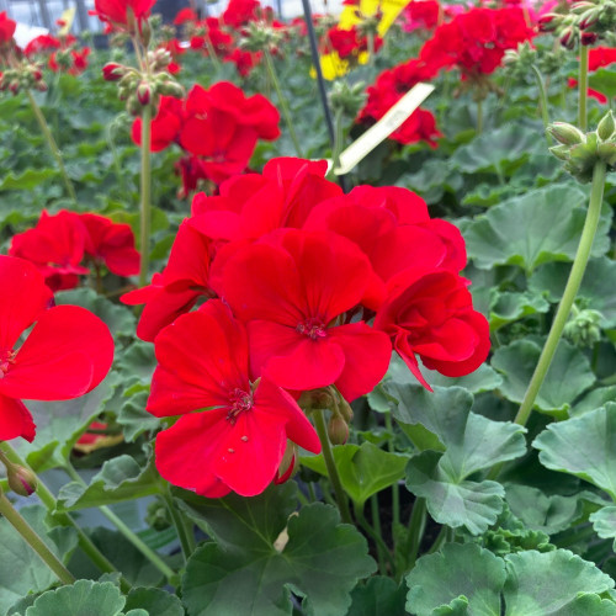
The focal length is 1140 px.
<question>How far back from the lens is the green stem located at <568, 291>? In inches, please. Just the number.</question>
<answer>14.7</answer>
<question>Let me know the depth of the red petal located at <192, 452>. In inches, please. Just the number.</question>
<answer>12.4</answer>
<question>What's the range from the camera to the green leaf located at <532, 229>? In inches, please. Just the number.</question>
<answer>21.6</answer>
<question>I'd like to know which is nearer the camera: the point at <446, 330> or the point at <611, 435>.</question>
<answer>point at <446, 330></answer>
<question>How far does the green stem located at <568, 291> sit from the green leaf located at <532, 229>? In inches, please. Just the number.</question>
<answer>7.0</answer>
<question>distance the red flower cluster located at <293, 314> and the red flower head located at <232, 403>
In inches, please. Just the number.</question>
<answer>1.2</answer>
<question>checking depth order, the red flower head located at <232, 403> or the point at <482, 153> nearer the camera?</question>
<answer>red flower head located at <232, 403></answer>
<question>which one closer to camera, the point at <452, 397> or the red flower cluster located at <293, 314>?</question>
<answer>red flower cluster located at <293, 314></answer>
